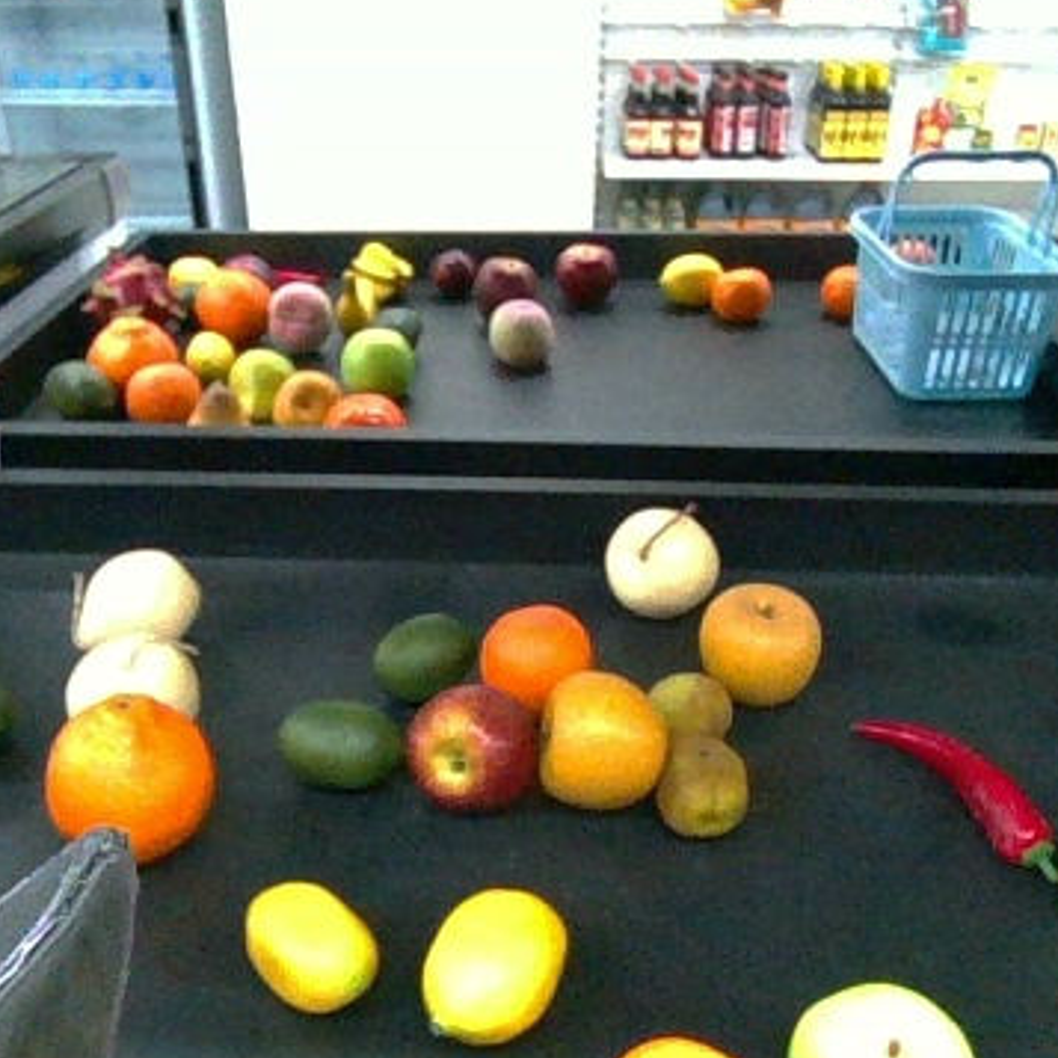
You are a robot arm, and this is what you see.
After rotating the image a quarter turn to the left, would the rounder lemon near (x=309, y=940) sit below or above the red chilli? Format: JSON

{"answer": "below"}

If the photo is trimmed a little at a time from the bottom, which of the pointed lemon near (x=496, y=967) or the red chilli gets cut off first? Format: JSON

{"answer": "the pointed lemon"}

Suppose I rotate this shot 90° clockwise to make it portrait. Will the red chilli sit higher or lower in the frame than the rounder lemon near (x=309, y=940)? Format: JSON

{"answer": "lower"}

